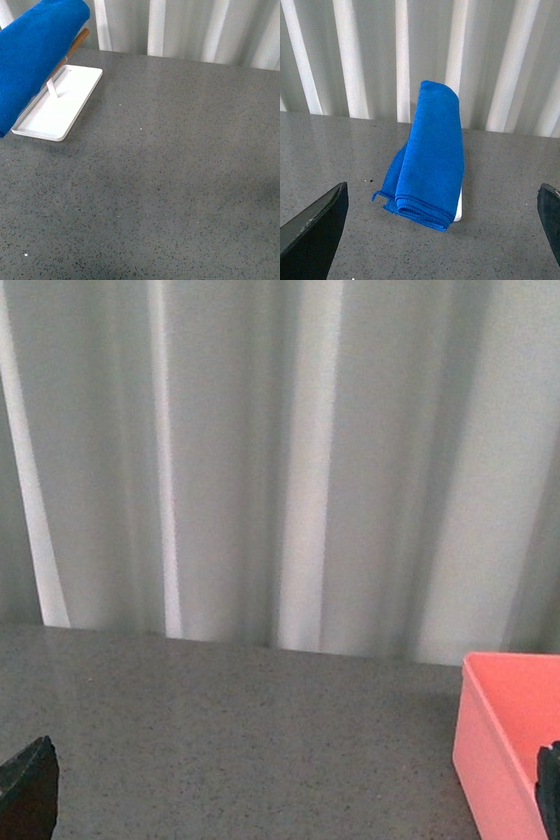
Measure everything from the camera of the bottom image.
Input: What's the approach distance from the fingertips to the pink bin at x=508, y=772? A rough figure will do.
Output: The pink bin at x=508, y=772: 20cm.
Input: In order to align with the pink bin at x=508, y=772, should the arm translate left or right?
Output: Hmm, right.
